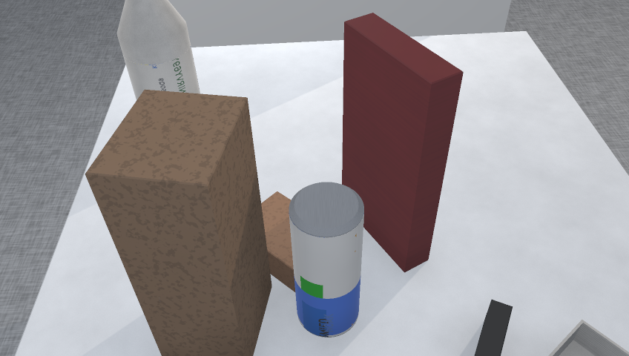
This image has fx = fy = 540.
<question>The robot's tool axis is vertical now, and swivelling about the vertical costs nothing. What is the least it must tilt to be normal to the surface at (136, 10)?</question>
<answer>63 degrees</answer>
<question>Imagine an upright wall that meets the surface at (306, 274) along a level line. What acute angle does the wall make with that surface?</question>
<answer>0 degrees</answer>
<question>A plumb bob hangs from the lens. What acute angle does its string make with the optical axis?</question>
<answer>47 degrees</answer>
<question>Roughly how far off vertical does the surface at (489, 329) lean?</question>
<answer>90 degrees</answer>
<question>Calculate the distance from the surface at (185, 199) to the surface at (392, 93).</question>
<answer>18.2 centimeters</answer>
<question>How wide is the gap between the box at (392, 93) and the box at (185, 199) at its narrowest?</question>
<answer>11.0 centimeters</answer>
